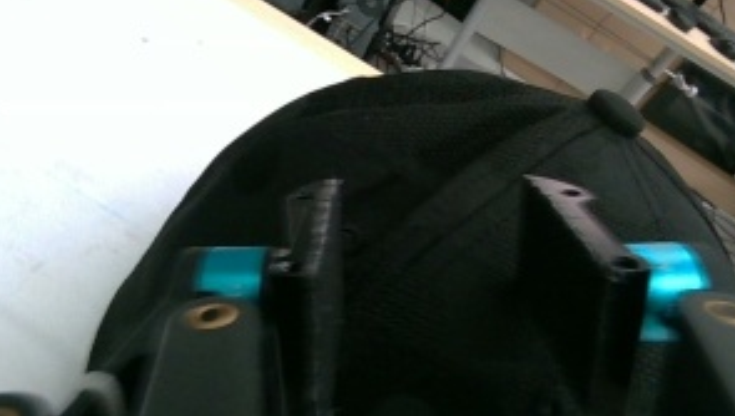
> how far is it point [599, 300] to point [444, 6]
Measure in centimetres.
About 271.7 cm, straight-line.
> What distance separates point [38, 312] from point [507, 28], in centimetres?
Roughly 174.8 cm in a straight line.
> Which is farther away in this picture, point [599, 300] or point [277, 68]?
Point [277, 68], it's more distant.
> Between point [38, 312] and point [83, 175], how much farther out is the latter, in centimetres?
About 4.4 cm further away.
